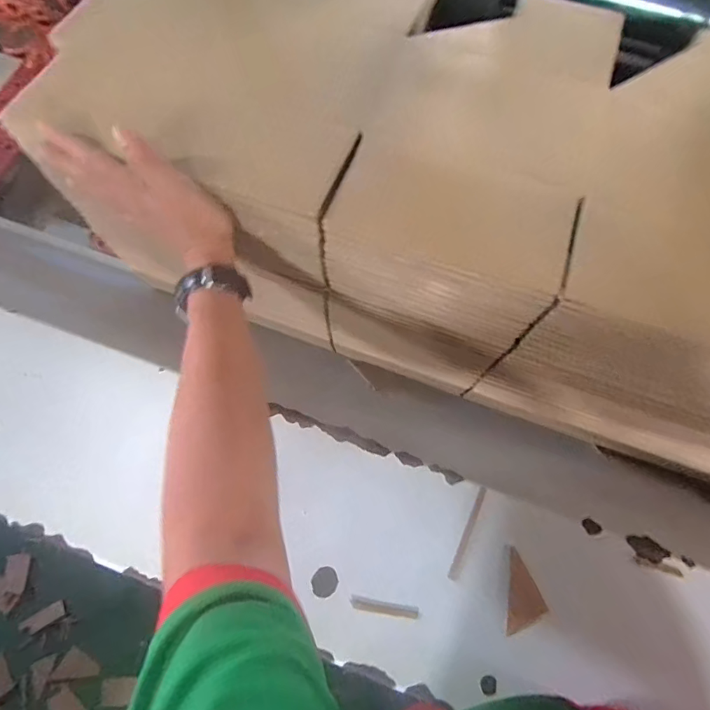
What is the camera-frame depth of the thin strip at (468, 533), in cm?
46.5
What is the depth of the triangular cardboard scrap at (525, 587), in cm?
44.8
